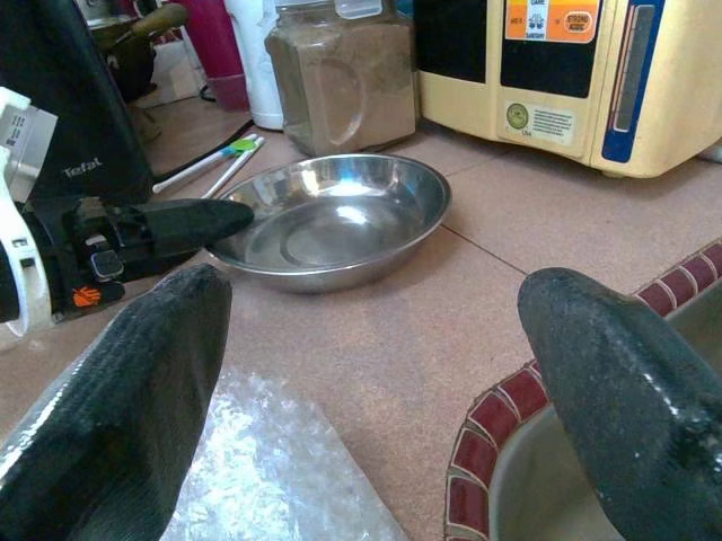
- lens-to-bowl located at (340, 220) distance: 13.1 in
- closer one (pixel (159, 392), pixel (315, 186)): Pixel (159, 392)
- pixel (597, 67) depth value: 11.0 in
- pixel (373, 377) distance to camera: 8.4 in
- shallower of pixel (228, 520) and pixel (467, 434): Pixel (228, 520)
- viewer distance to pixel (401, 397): 8.0 in
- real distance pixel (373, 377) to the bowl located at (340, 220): 5.8 in
